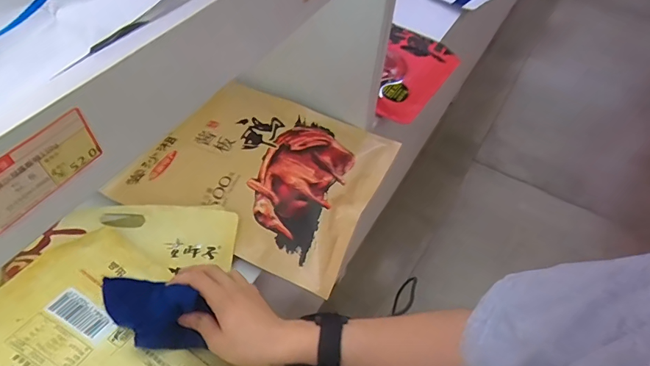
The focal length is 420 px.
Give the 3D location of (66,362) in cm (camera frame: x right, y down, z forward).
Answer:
(-25.9, 18.0, 42.4)

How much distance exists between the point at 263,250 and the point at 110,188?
0.27 metres

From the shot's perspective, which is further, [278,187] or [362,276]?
[362,276]

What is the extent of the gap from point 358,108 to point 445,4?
2.150 feet

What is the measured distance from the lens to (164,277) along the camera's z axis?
0.54m

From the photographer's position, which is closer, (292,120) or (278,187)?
(278,187)

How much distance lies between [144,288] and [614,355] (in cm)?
47.4

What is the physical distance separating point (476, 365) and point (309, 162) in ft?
1.24

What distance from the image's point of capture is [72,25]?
0.24 m

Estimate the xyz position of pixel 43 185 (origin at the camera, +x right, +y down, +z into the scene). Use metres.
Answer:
(-0.154, 0.001, 0.231)

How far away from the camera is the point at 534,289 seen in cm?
39.4

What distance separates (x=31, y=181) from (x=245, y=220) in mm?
403

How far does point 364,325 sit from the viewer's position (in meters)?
0.45

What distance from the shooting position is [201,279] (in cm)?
47.2

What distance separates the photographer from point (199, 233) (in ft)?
1.97

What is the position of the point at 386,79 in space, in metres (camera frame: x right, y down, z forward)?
(0.128, -0.216, 0.883)

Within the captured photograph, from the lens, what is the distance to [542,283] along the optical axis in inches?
15.58

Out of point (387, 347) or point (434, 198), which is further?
point (434, 198)

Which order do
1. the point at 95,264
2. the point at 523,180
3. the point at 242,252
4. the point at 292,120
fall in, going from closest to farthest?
the point at 95,264 < the point at 242,252 < the point at 292,120 < the point at 523,180

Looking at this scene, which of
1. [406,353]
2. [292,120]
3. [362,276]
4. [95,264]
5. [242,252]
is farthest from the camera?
[362,276]

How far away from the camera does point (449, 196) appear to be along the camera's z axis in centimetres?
155.0

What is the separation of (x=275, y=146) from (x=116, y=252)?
28.3cm

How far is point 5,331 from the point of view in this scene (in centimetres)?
42.7
